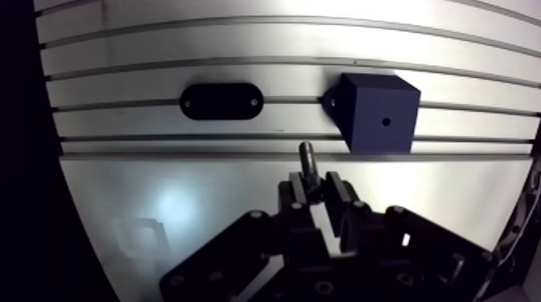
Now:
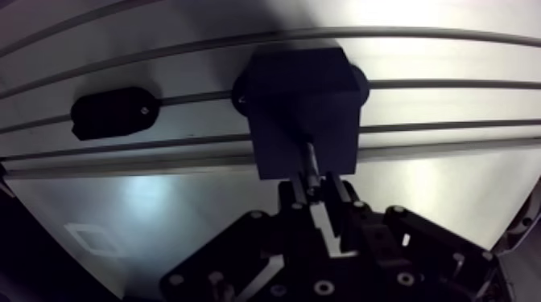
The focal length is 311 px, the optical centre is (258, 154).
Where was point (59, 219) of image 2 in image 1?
[108, 211]
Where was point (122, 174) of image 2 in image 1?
[204, 161]
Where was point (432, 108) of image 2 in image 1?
[447, 125]
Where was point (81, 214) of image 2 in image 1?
[139, 205]
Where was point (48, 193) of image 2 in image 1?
[110, 179]
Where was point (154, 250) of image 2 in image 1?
hidden
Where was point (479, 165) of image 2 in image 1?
[477, 173]
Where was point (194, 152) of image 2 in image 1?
[277, 146]
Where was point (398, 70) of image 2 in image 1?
[428, 95]
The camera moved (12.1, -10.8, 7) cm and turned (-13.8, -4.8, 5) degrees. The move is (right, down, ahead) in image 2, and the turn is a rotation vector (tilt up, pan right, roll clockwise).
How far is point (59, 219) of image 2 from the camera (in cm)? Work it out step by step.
Match in image 1: (108, 211)
Lens distortion: too large to triangulate
Estimated depth ≈ 42.2 cm
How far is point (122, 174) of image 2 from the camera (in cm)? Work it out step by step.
Match in image 1: (204, 161)
Lens distortion: too large to triangulate
Estimated depth ≈ 33.4 cm
